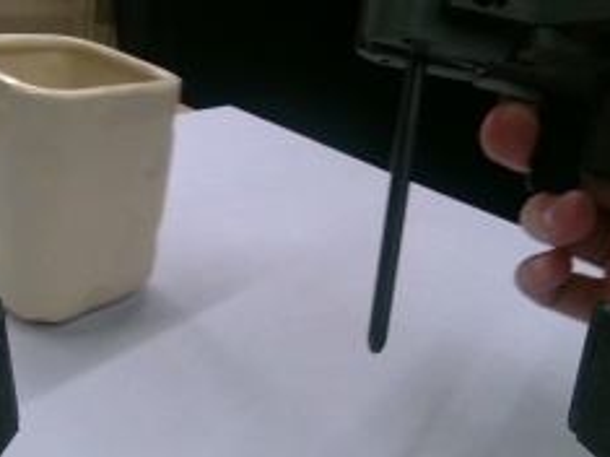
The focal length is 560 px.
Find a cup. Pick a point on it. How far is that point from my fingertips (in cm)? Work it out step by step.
Where the fingertips would meet: pixel (284, 343), depth ≈ 11.2 cm
Cup: pixel (53, 167), depth ≈ 21.0 cm
Forward = object depth - fingertip depth = 21.0 - 11.2 = 9.8 cm
Right of the fingertips ≈ -7.7 cm
Down from the fingertips ≈ -6.0 cm
Straight-line distance = √(forward² + right² + down²) = √(9.8² + (-7.7)² + (-6.0)²) = 13.8 cm
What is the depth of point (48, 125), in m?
0.201
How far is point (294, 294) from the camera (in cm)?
32.3
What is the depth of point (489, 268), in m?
0.395
